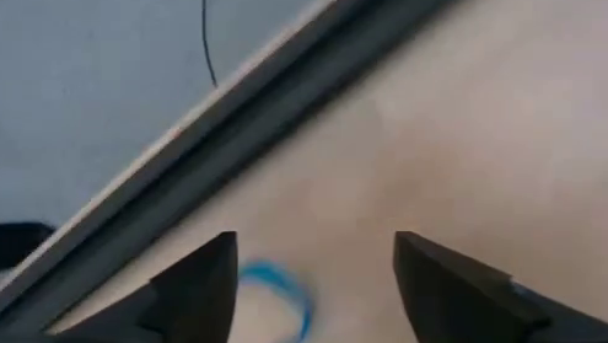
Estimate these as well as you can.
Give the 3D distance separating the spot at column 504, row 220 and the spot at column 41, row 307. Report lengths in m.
0.160 m.
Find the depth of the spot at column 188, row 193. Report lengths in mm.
129 mm.
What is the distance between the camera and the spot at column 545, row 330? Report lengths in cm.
6.0 cm.
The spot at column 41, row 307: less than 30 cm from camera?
Yep.
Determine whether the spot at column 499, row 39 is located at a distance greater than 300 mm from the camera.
Nope.
